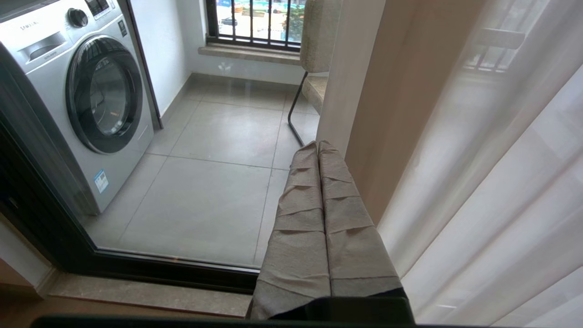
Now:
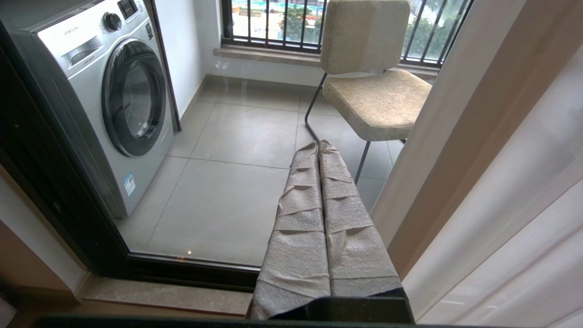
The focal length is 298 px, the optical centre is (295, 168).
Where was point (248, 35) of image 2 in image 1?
[232, 34]
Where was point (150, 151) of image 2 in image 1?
[124, 149]
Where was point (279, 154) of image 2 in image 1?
[259, 153]
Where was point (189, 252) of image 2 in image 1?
[160, 250]
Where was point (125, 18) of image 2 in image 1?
[94, 14]
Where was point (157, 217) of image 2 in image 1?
[131, 214]
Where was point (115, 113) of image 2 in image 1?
[83, 110]
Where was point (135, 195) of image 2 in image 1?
[107, 192]
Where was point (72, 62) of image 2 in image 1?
[31, 57]
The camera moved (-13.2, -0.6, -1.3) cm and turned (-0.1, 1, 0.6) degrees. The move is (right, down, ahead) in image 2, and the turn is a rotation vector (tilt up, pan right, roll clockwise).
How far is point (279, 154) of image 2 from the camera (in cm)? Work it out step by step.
In image 1: (259, 153)
Lens distortion: small
With the camera's turn undone = (259, 153) rotated by (0.1, -1, -0.6) degrees = (254, 153)
Shift in x = 254 - 279 = -25 px
Pixels from centre = 254 - 295 = -41 px
Depth = (focal length · move right - pixels from centre · move ahead) / shift = (298 · (-13.2) - (-41) · (-1.3)) / (-25) = (-3933.6 - 53.3) / (-25) = -3986.9 / (-25) = 159.5 cm
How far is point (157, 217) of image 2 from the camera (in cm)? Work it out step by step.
In image 1: (131, 214)
Lens distortion: small
With the camera's turn undone = (131, 214) rotated by (0.1, -1, -0.6) degrees = (125, 216)
Shift in x = 125 - 157 = -32 px
Pixels from centre = 125 - 295 = -170 px
Depth = (focal length · move right - pixels from centre · move ahead) / shift = (298 · (-13.2) - (-170) · (-1.3)) / (-32) = (-3933.6 - 221) / (-32) = -4154.6 / (-32) = 129.8 cm
